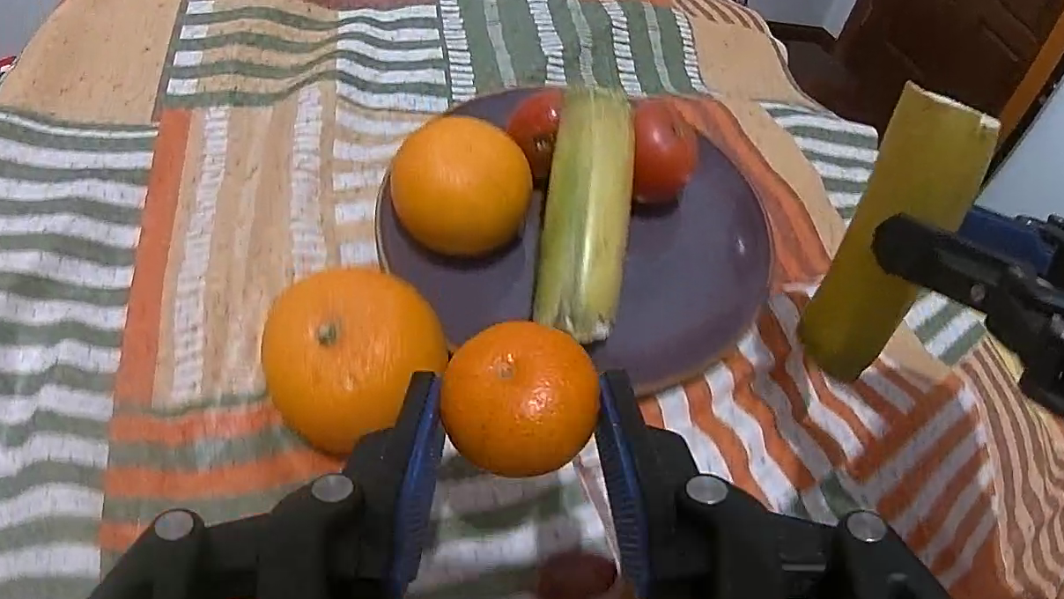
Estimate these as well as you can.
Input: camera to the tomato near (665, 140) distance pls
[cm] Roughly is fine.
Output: The camera is 25 cm from the tomato near (665, 140).
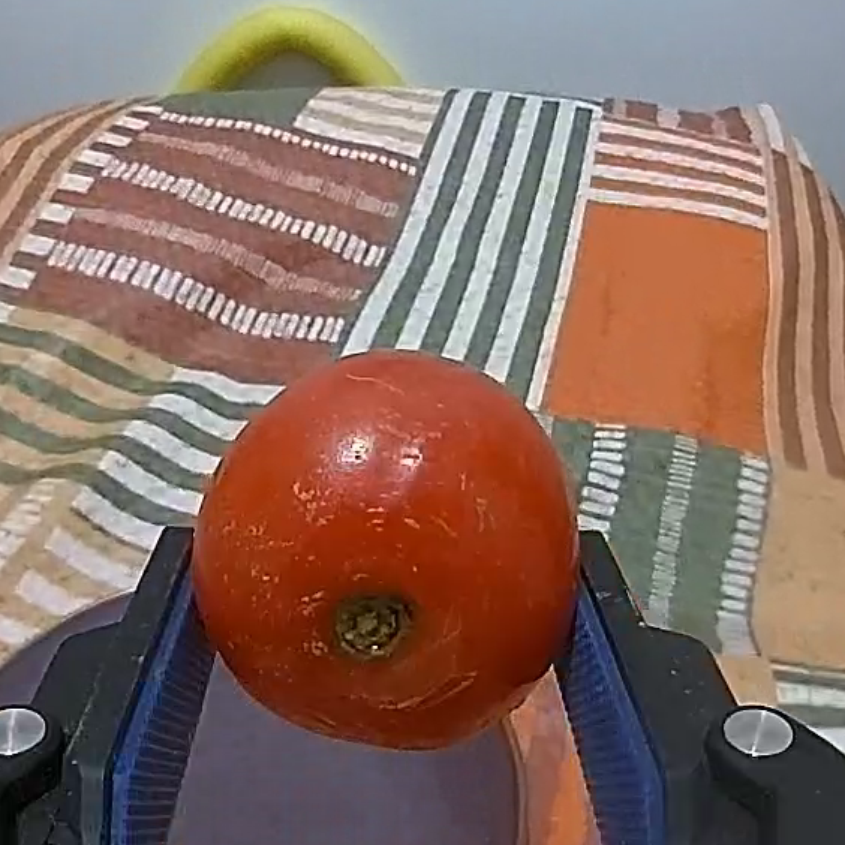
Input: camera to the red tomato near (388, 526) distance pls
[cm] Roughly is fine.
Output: The camera is 9 cm from the red tomato near (388, 526).
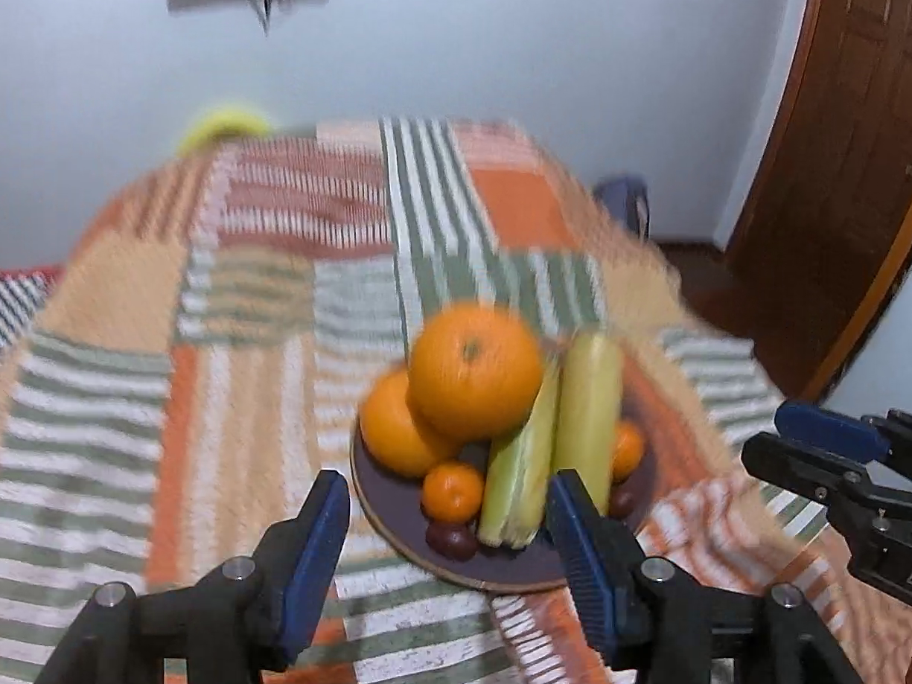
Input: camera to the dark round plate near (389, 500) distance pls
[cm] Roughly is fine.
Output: The camera is 25 cm from the dark round plate near (389, 500).
